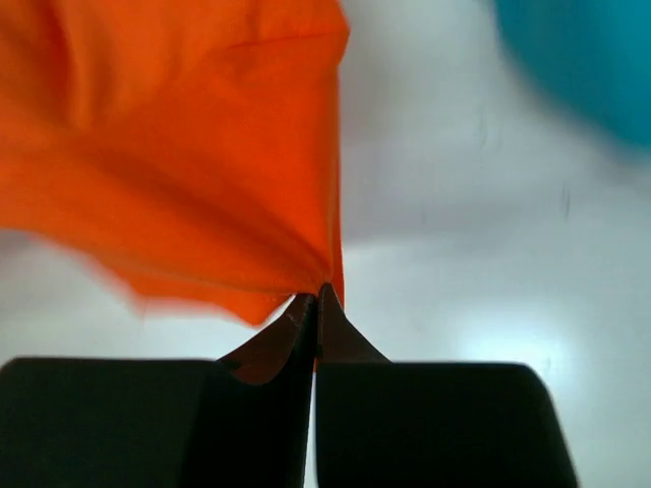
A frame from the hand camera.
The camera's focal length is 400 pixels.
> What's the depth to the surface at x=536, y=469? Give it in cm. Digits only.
2.9
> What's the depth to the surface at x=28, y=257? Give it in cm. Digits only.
36.0
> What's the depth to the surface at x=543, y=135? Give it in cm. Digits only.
32.7
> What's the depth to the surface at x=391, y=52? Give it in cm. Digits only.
32.6
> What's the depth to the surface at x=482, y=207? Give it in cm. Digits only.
33.5
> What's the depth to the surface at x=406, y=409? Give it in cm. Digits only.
3.2
